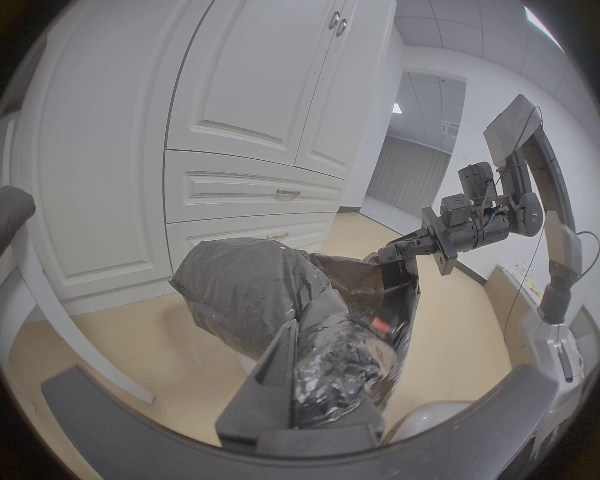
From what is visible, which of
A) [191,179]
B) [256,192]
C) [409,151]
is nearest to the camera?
[191,179]

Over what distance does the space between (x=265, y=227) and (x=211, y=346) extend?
1.409 ft

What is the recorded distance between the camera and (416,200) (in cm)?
499.5

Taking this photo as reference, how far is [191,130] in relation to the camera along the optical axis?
28.1 centimetres

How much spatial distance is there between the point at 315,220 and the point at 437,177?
6.396m

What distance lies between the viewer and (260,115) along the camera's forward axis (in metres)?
0.369

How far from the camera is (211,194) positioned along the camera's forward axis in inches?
15.75

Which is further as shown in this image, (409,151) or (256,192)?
(409,151)

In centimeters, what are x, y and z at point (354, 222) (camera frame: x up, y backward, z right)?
(21.5, -185.2, 65.3)

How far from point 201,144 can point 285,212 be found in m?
0.384

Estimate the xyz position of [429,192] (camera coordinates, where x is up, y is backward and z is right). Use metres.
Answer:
(1.710, -4.673, 4.664)

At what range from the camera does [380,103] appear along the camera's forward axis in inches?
62.13

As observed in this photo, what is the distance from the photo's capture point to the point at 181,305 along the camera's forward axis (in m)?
0.427

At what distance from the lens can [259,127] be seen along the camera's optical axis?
0.389 m

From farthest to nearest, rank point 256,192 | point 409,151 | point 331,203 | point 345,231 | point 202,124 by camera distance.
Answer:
point 409,151 > point 345,231 > point 331,203 > point 256,192 > point 202,124

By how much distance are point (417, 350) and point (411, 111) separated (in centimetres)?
508.7

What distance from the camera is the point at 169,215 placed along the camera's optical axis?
342 millimetres

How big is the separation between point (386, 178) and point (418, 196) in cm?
135.2

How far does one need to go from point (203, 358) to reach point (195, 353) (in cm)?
2.6

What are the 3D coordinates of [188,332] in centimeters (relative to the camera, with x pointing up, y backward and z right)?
(-26.0, -36.4, -31.2)

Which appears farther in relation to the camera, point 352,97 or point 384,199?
point 384,199

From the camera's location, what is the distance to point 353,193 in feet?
6.818
